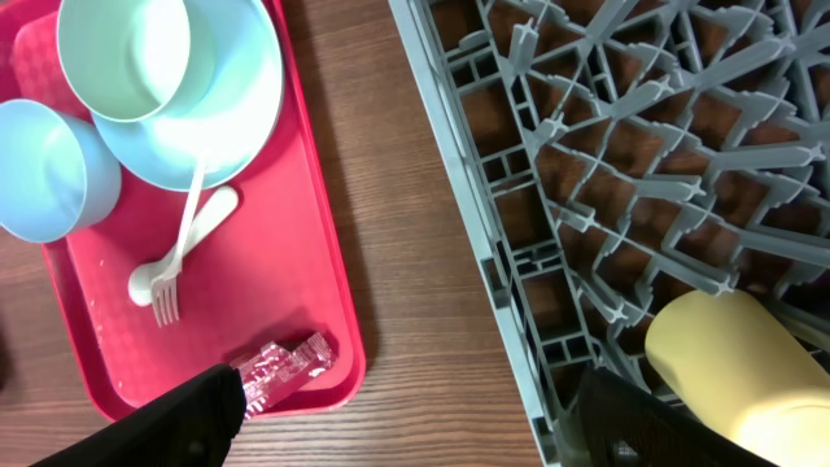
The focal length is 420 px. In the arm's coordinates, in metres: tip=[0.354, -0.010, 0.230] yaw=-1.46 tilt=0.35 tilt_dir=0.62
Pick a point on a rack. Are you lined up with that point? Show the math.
Rack: at (529, 260)
Where the gripper would land: (466, 239)
Gap right in the image ≈ 0.047 m
Gap up in the image ≈ -0.011 m
Image right, in the arm's axes = (cos(yaw), sin(yaw)) = (cos(-1.46), sin(-1.46)) = (0.111, -0.994)
Image up, in the arm's axes = (-sin(yaw), cos(yaw)) = (0.994, 0.111)
Move = gap right × image right + gap up × image up = 0.047 × (0.111, -0.994) + (-0.011) × (0.994, 0.111) = (-0.006, -0.048) m
New position = tip + move = (0.354, -0.010) + (-0.006, -0.048) = (0.348, -0.058) m
Length of the move = √((-0.006)² + (-0.048)²) = 0.048 m
Lined up (within 0.02 m)? 0.048 ≥ 0.02, so no
